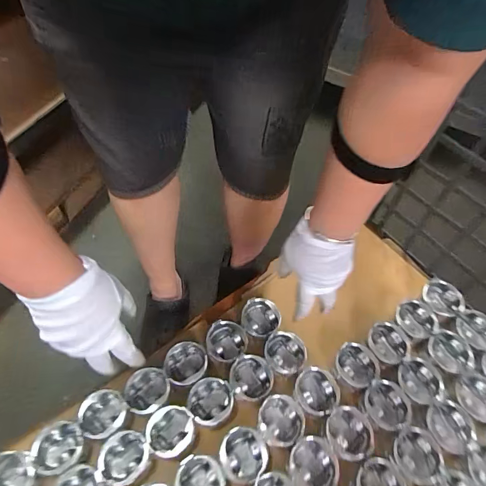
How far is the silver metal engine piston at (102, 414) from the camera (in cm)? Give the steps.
Opposite edges: (102, 389), (102, 439)
Actual span: about 8.1 cm
Span in the image = 439 - 389 = 50 px
Focal length: about 370 px
Distance = focal length * actual span / span in the image = 370 * 8.1 / 50 = 59.9 cm
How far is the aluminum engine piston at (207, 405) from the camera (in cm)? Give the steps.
Opposite edges: (210, 377), (210, 427)
Actual span: about 8.1 cm
Span in the image = 427 - 377 = 50 px
Distance = focal length * actual span / span in the image = 370 * 8.1 / 50 = 59.9 cm
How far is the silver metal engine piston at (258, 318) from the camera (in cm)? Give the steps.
Opposite edges: (260, 298), (260, 338)
Actual span: about 7.4 cm
Span in the image = 338 - 298 = 40 px
Distance = focal length * actual span / span in the image = 370 * 7.4 / 40 = 68.5 cm
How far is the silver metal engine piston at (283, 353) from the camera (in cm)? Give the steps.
Opposite edges: (285, 331), (285, 376)
Actual span: about 7.7 cm
Span in the image = 376 - 331 = 45 px
Distance = focal length * actual span / span in the image = 370 * 7.7 / 45 = 63.3 cm
